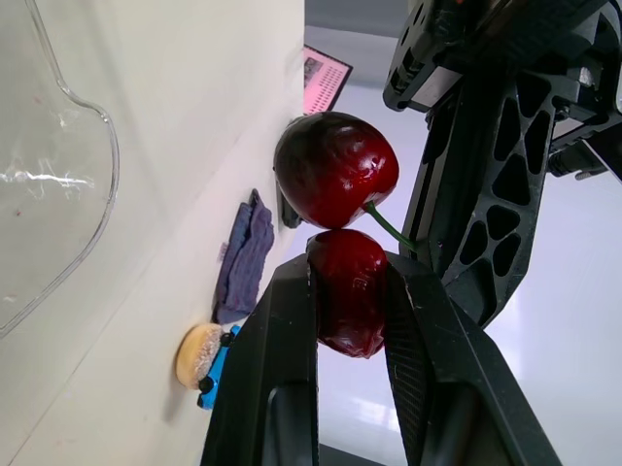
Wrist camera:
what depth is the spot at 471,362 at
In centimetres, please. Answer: The z-distance from the camera to the spot at 471,362 is 6.0 cm.
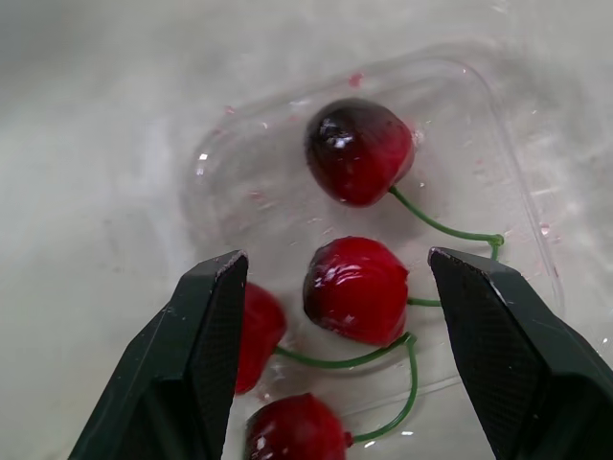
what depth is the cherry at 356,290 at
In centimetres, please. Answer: The z-distance from the camera to the cherry at 356,290 is 9.6 cm.
